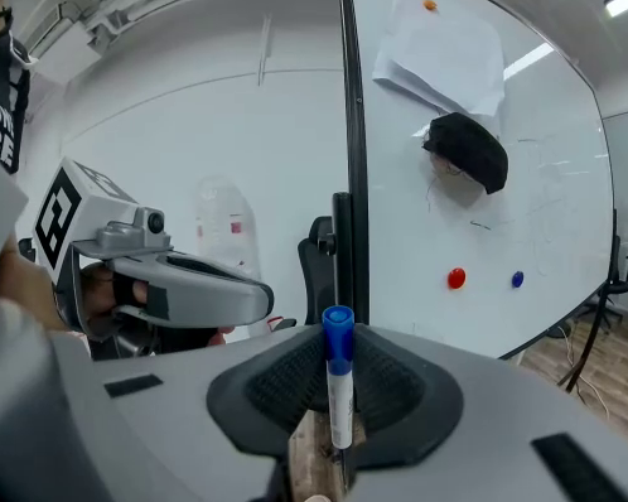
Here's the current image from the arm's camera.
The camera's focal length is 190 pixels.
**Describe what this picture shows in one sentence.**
A gripper holds a marker with a blue cap in front of a whiteboard with magnets, paper and a black item on it, while a second hand-held gripper is visible on the left.

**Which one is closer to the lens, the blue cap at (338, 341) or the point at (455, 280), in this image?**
The blue cap, by the look of it.

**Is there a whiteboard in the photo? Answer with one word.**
Yes

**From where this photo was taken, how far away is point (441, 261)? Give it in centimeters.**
21.9 cm from the camera.

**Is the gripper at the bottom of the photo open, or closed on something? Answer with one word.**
Closed

